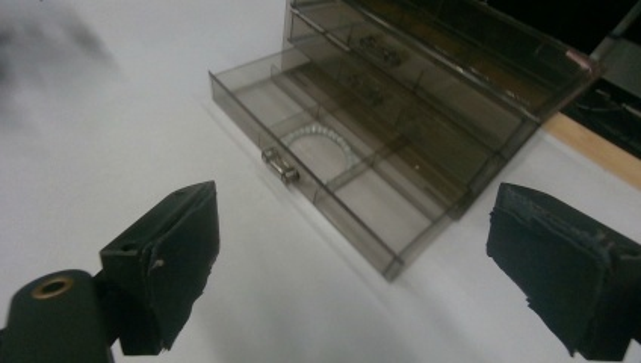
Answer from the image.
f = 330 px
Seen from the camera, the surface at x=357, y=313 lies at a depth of 8.1 inches.
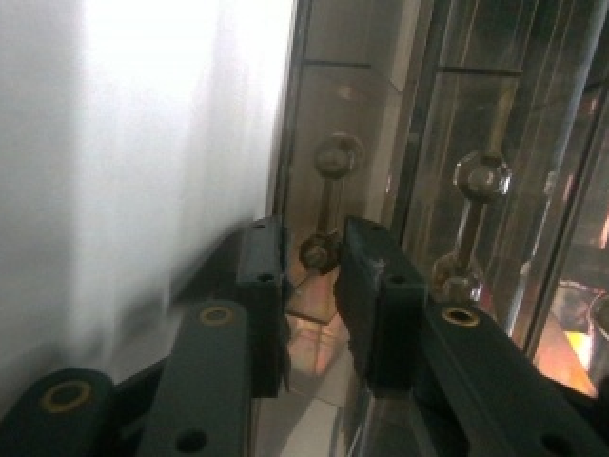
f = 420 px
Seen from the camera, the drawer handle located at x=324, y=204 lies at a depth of 3.9 inches.
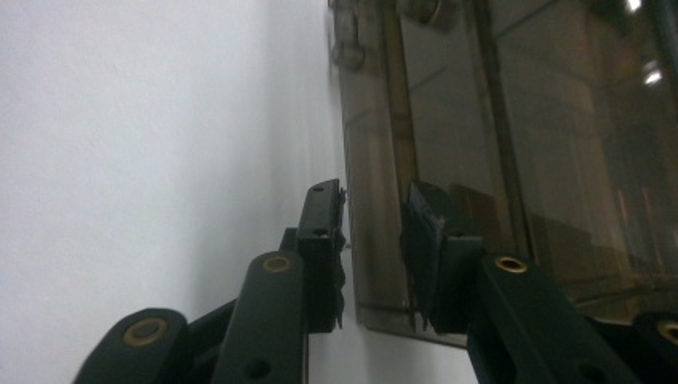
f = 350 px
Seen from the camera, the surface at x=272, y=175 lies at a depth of 5.2 inches.
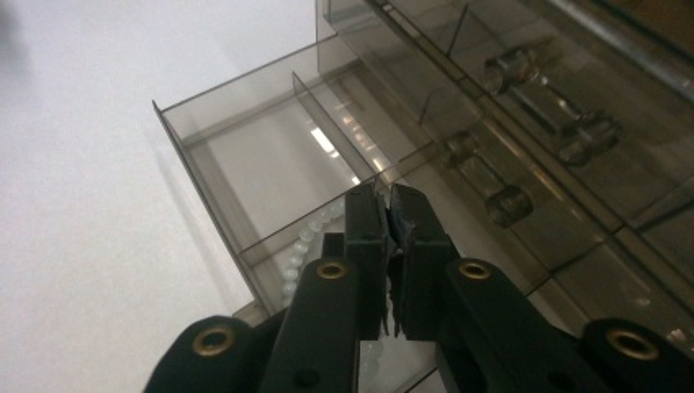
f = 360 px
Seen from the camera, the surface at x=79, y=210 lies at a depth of 6.3 inches.
